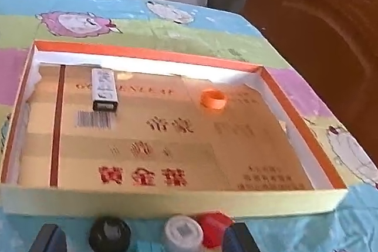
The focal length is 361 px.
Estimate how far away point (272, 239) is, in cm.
28.0
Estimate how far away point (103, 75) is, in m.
0.402
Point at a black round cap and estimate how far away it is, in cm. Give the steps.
Position in the image: (110, 235)
Edges: (88, 237), (130, 237)
Size in pixels = 130 - 88 = 42 px
Physical size: about 3.0 cm
Depth = focal length * physical size / size in pixels = 361 * 3.0 / 42 = 25.8 cm
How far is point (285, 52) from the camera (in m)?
0.978
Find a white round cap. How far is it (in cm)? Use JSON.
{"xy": [183, 234], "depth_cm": 25.7}
